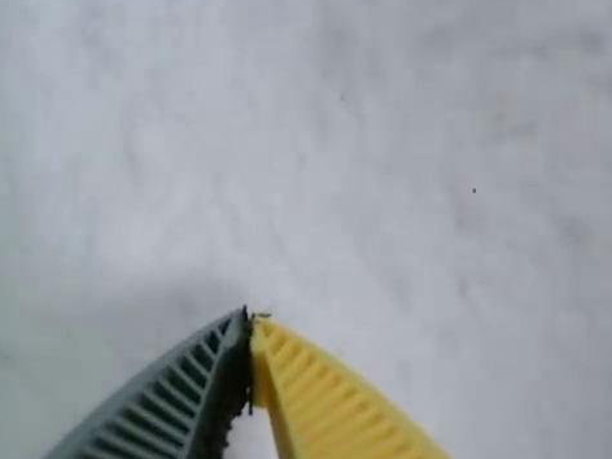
viewer distance to the surface at (292, 298) (m)	0.134
range to the surface at (68, 77) (m)	0.137
line length the surface at (323, 3) to the surface at (14, 275) (m)	0.096
the surface at (14, 275) range from camera (m)	0.133
the surface at (323, 3) camera depth (m)	0.140
the surface at (502, 205) depth (m)	0.137
